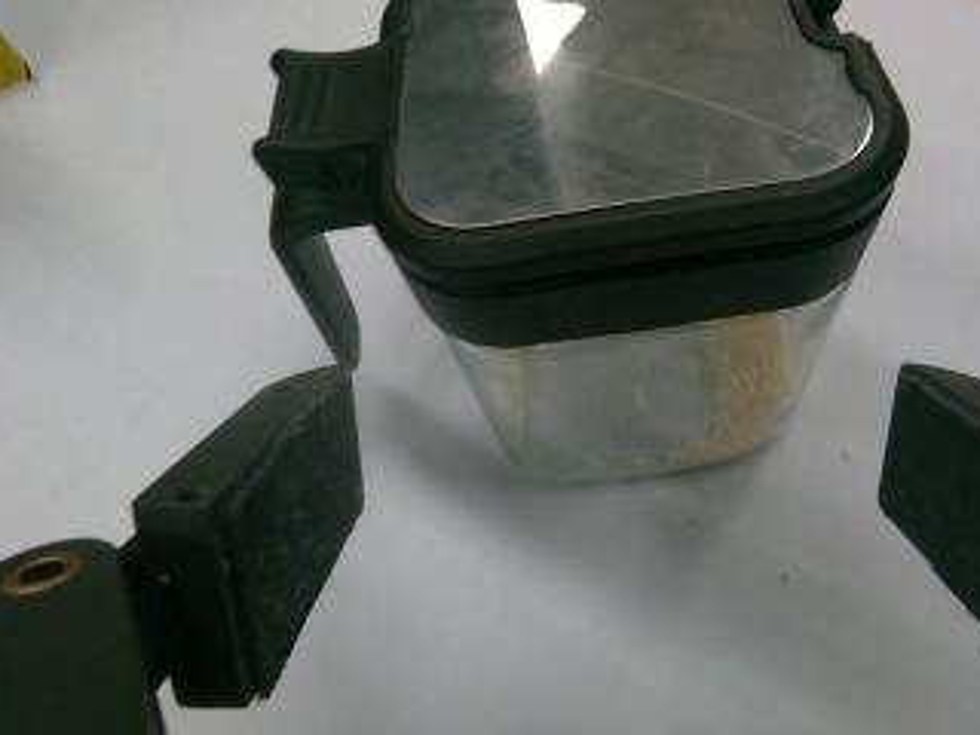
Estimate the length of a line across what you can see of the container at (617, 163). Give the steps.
Physical span ≈ 9.1 cm
Opposite edges: (274, 238), (868, 238)
Span in pixels = 868 − 274 = 594 px
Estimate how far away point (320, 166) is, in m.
0.098
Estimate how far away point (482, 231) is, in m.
0.087
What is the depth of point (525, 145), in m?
0.093
